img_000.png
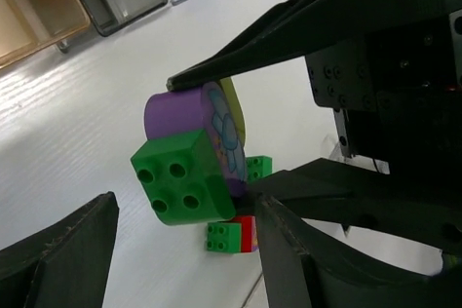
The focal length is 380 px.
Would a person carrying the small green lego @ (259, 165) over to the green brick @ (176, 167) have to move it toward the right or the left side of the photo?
left
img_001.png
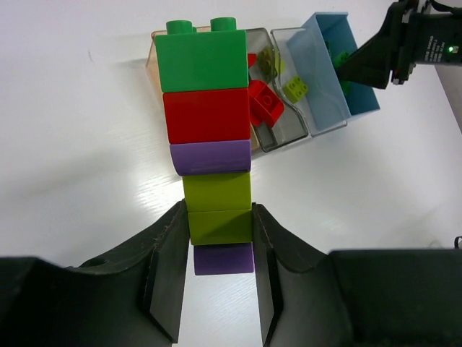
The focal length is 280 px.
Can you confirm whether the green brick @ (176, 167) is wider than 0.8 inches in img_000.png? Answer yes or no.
yes
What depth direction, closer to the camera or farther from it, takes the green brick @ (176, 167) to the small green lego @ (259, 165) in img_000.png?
farther
